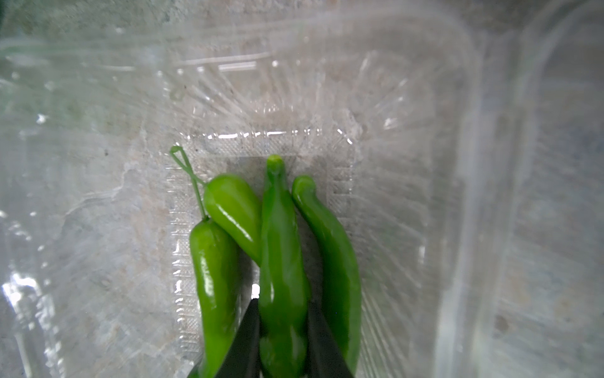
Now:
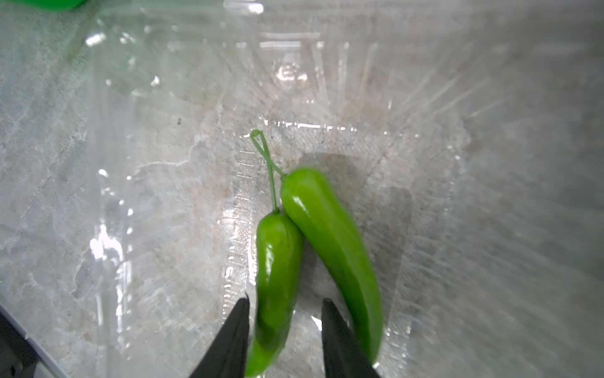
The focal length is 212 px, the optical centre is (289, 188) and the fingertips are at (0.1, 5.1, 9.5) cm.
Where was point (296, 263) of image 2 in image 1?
[229, 263]
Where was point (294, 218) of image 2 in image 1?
[218, 222]
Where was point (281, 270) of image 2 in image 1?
[215, 272]
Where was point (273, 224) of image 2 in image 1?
[202, 231]
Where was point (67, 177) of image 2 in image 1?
out of view
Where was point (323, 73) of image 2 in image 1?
[232, 89]
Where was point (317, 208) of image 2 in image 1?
[236, 209]
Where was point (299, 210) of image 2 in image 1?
[219, 214]
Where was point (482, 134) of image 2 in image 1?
[370, 124]
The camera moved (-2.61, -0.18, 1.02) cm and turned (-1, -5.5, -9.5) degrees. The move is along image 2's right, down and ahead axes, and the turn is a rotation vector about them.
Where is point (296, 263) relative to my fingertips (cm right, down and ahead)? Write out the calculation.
In image 1: (229, 263)
Lens distortion: small
Corrected for the turn = (229, 263) rotated by (1, 5.5, 9.5) degrees = (240, 248)
Shift in x = 240 − 296 = -56 px
Pixels from centre = 240 − 289 = -49 px
Depth = (focal length × move right − pixels from centre × move ahead) / shift = (212 × (-2.61) − (-49) × 1.02) / (-56) = (-553.32 − (-49.98)) / (-56) = -503.34 / (-56) = 9.0 cm
Right of the camera ≈ 0.3 cm
Down from the camera ≈ 2.9 cm
Offset = (right, down, depth) − fingertips = (0.3, 2.9, 9.0) − (0.1, 5.1, 9.5) = (0.2, -2.2, -0.5) cm
Between the fingers? no
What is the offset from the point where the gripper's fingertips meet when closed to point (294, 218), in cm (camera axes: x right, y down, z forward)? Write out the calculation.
In image 1: (218, 222)
Lens distortion: small
Corrected for the turn = (218, 222) rotated by (1, 5.5, 9.5) degrees = (236, 207)
Shift in x = 236 − 294 = -58 px
Pixels from centre = 236 − 289 = -53 px
Depth = (focal length × move right − pixels from centre × move ahead) / shift = (212 × (-2.61) − (-53) × 1.02) / (-58) = (-553.32 − (-54.06)) / (-58) = -499.26 / (-58) = 8.6 cm
Right of the camera = (x − centre x) × depth / focal length = (294 − 289) × 8.6 / 212 = 0.2 cm
Down from the camera = (y − centre y) × depth / focal length = (218 − 188) × 8.6 / 212 = 1.2 cm
Offset = (right, down, depth) − fingertips = (0.2, 1.2, 8.6) − (0.1, 5.1, 9.5) = (0.1, -3.9, -0.9) cm
Between the fingers? no
